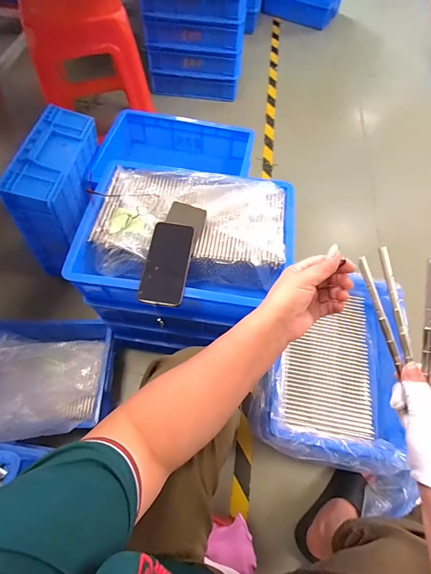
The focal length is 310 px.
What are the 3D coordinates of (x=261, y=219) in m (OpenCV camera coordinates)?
(0.095, -0.139, 0.630)

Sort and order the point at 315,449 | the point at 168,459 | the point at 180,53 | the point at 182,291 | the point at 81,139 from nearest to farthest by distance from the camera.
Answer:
the point at 168,459, the point at 182,291, the point at 315,449, the point at 81,139, the point at 180,53

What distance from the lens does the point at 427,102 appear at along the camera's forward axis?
1.56 meters

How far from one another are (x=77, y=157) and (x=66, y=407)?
596 millimetres

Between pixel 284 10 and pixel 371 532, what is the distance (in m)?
2.33

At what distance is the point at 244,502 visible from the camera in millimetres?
728

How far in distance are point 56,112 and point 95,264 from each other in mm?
456

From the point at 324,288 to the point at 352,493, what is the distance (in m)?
0.55

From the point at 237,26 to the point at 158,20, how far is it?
304 millimetres

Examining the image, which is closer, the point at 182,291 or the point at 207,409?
the point at 207,409

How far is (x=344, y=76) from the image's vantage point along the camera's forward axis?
5.643 feet

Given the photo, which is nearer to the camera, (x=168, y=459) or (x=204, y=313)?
(x=168, y=459)

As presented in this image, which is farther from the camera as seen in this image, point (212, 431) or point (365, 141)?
point (365, 141)

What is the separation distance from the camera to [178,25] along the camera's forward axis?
1209 millimetres

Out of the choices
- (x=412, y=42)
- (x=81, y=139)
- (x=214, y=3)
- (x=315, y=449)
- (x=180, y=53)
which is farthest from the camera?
(x=412, y=42)

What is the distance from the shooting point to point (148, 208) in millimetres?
628

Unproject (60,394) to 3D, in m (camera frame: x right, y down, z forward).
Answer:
(-0.345, 0.241, 0.685)

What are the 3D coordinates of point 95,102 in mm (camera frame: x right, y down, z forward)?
(-582, -897, 1498)

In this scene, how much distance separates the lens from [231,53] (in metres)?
1.27

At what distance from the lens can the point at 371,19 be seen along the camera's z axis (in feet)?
5.92

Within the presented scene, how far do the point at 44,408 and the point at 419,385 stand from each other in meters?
0.69

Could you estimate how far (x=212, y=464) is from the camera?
15.59 inches

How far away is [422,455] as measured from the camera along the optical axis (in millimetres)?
307
